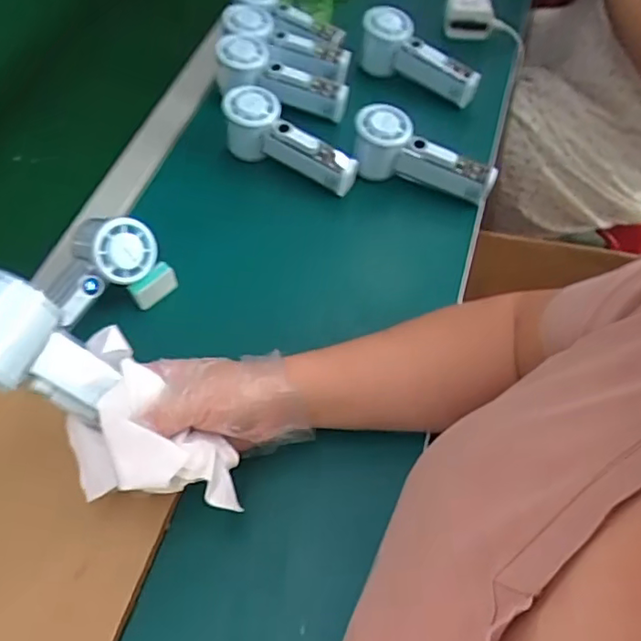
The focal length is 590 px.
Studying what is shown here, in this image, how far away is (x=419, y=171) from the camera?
0.62 metres

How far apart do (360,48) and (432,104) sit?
113mm

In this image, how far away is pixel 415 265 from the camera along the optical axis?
704 millimetres

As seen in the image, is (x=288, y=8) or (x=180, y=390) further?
(x=288, y=8)

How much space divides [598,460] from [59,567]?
355 millimetres

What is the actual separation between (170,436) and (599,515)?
0.26 m

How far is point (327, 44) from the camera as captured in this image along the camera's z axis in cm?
71.4

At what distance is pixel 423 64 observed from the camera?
71.6cm

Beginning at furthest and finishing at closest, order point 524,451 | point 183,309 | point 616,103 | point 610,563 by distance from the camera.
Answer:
point 616,103, point 183,309, point 524,451, point 610,563

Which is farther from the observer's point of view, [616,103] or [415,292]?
[616,103]

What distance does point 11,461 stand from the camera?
44.1 cm

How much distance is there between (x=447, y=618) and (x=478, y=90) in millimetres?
620

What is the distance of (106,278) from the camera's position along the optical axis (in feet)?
1.68

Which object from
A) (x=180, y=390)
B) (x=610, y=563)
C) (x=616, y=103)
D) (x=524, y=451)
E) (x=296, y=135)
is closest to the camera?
(x=610, y=563)

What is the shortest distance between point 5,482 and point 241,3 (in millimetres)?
590

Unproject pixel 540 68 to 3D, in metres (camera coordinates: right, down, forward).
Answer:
(0.371, -0.427, 0.996)

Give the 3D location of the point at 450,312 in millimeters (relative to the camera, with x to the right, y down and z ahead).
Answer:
(105, -6, 476)

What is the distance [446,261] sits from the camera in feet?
2.27

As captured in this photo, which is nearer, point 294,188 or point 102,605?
point 102,605

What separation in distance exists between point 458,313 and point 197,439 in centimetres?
22.5

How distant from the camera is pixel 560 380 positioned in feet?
1.04

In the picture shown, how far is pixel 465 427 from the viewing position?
35.1 cm

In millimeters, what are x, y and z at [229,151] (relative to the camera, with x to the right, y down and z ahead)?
(-100, -186, 647)
